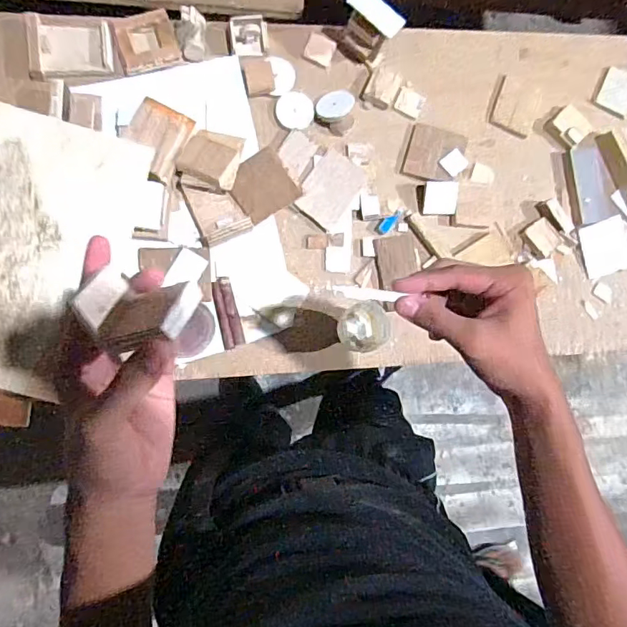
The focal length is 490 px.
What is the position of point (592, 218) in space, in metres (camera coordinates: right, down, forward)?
(0.437, -0.149, 0.777)

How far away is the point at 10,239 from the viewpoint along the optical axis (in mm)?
603

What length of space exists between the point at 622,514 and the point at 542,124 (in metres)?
1.413

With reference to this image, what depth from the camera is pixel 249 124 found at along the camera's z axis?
70.9 centimetres

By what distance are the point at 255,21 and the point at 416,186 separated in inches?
13.11

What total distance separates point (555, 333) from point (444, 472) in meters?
0.852

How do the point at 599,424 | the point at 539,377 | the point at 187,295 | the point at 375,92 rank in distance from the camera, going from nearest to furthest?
the point at 187,295 → the point at 539,377 → the point at 375,92 → the point at 599,424

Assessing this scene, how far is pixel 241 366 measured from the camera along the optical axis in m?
0.688

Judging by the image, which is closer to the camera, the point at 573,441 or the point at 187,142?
the point at 573,441

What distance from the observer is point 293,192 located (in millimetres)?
711

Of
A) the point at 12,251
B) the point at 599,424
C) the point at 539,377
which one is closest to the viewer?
the point at 539,377

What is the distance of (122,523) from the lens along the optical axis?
310 mm

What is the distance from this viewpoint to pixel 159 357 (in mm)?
275

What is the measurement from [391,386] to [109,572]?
123.7 cm

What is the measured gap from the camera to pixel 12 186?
0.607 meters

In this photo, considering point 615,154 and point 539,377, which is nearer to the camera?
point 539,377

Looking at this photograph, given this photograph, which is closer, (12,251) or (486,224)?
(12,251)

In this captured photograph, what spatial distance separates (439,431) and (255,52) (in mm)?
1181

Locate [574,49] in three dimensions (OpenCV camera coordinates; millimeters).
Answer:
(423, -429, 808)

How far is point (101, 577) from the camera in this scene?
0.310 metres

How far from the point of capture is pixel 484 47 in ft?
2.545

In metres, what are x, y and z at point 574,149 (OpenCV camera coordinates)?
(0.414, -0.261, 0.788)

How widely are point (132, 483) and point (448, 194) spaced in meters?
0.605
